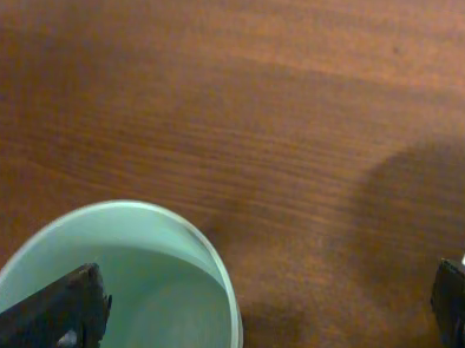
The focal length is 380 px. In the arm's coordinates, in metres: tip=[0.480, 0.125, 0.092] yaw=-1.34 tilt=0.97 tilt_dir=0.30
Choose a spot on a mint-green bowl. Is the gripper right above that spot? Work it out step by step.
Mint-green bowl: pixel (174, 313)
Where the gripper would land: (290, 321)
Offset right in the image ≈ -0.058 m
Offset up in the image ≈ 0.003 m
Image right, in the arm's axes = (cos(yaw), sin(yaw)) = (cos(-1.34), sin(-1.34)) = (0.229, -0.973)
Image up, in the arm's axes = (-sin(yaw), cos(yaw)) = (0.973, 0.229)
Move = offset right × image right + offset up × image up = -0.058 × (0.229, -0.973) + 0.003 × (0.973, 0.229) = (-0.010, 0.057) m
New position = tip + move = (0.480, 0.125) + (-0.010, 0.057) = (0.470, 0.182) m
Length of the move = √((-0.010)² + 0.057²) = 0.058 m
Lined up (within 0.02 m)? 0.058 ≥ 0.02, so no
